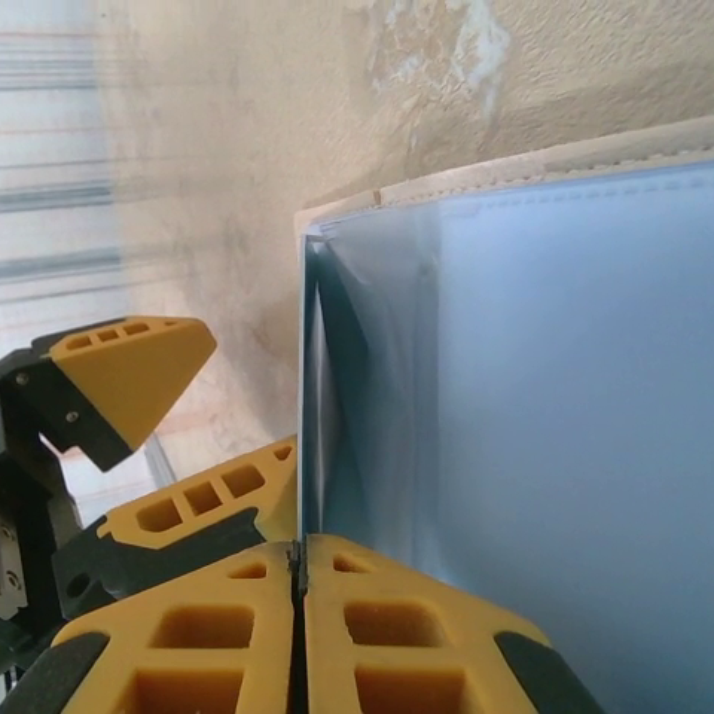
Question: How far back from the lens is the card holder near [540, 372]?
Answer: About 8.8 cm.

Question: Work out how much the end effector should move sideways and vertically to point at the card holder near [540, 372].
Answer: Right: 3.6 cm, up: 3.0 cm.

